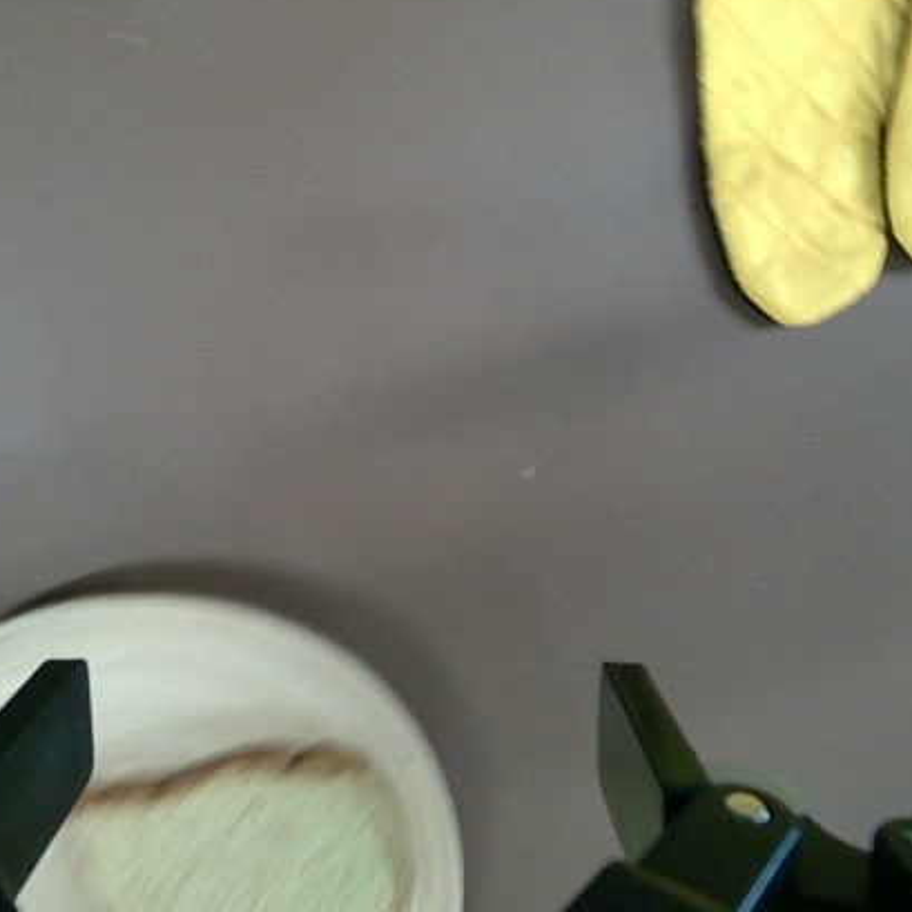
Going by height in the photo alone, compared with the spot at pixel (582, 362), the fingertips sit lower.
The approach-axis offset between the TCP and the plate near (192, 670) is 217 millimetres.
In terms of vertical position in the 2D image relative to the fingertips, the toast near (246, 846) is further down.
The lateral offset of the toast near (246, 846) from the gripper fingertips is 60 millimetres left.
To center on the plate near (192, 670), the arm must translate left.
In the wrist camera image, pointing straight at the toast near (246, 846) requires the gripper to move down.
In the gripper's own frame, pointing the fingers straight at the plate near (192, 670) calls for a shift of 83 millimetres left and 85 millimetres down.
